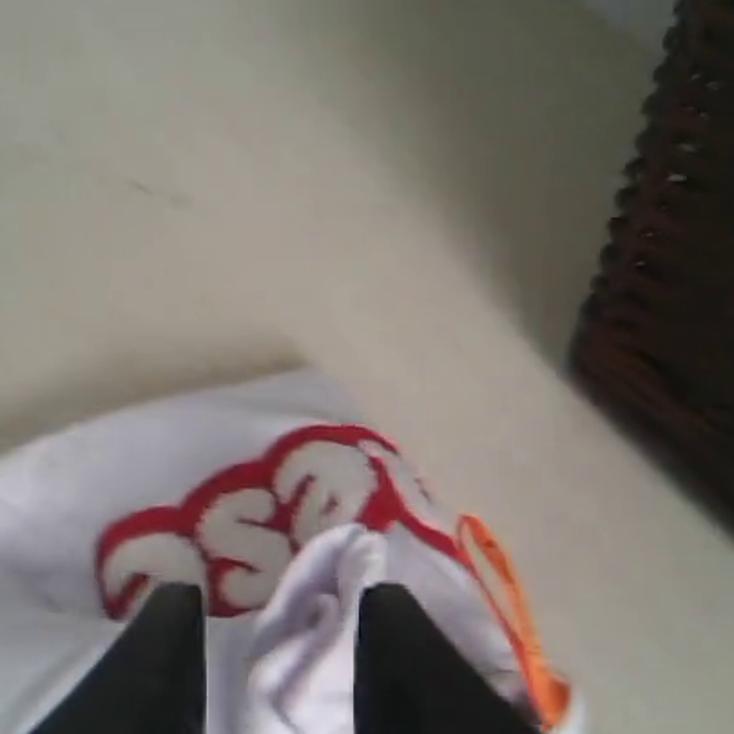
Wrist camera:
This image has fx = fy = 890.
Question: Distance from the end of the fingers to the basket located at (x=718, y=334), please. Give it in cm.
Answer: Roughly 23.7 cm.

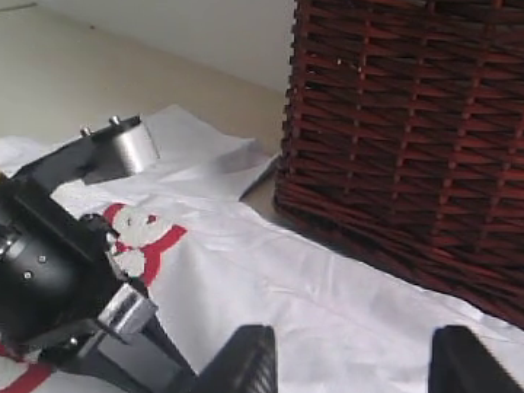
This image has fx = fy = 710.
Question: Distance from the end of the fingers to the basket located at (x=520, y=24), please. Give it in cm.
Answer: Roughly 34.4 cm.

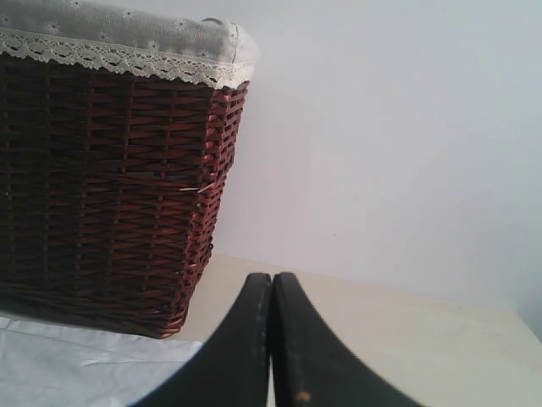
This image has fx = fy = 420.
Question: Distance from the end of the fingers to the basket located at (x=117, y=160), please. Give it in cm.
Answer: Roughly 36.1 cm.

